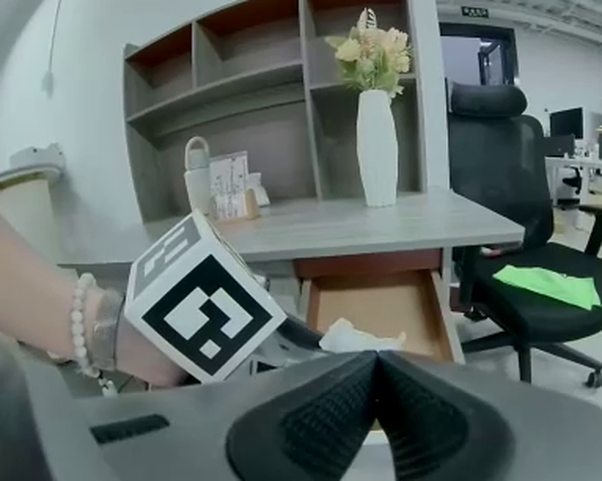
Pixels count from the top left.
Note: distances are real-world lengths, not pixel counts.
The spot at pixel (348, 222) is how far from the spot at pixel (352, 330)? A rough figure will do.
17 centimeters

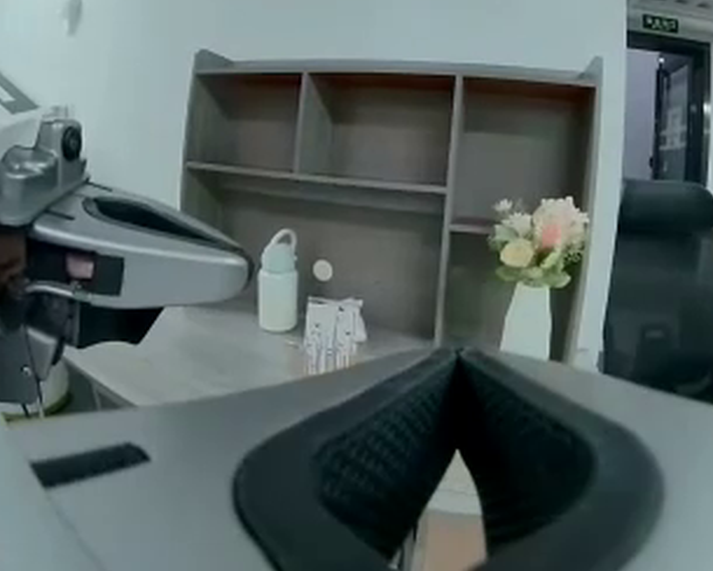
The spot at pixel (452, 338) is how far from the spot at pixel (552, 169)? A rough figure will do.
43 centimeters

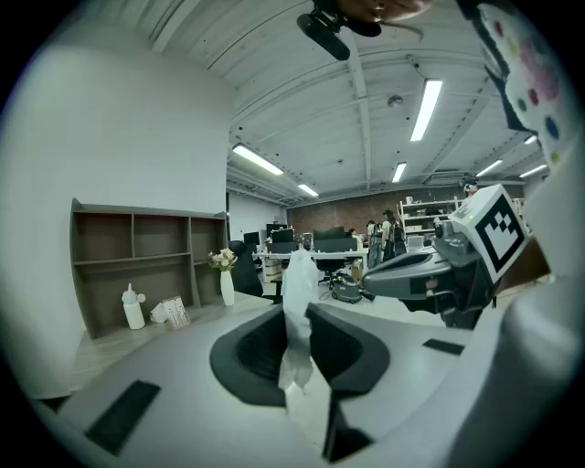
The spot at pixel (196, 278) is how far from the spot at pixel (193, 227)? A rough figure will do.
34 centimeters

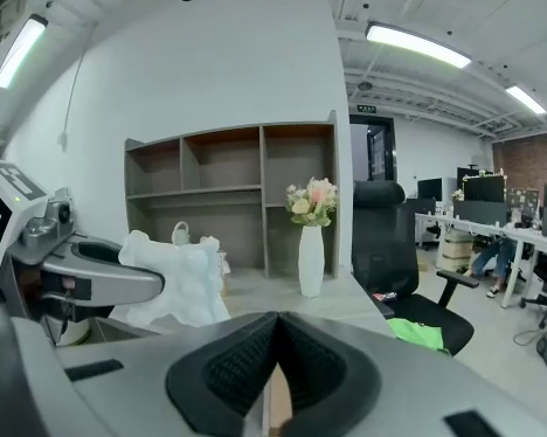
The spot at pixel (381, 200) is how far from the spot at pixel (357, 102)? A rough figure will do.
288 centimeters

